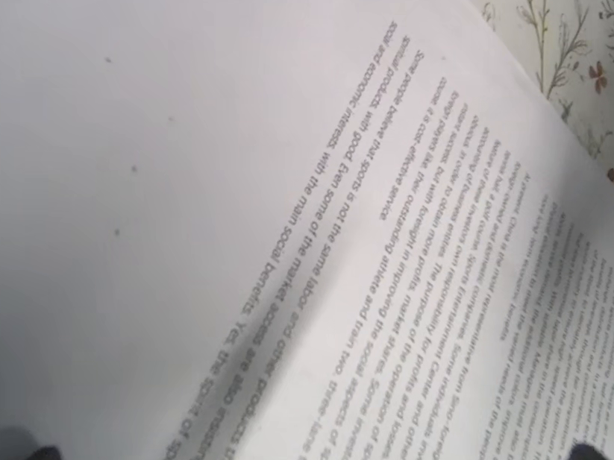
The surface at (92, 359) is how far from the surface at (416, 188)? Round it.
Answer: 10 cm.
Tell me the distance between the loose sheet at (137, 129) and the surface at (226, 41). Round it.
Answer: 3 cm.
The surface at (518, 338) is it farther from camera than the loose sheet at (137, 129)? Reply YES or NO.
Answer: YES.
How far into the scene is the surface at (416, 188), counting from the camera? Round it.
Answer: 16 cm.
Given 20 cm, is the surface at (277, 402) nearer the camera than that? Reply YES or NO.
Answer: YES.
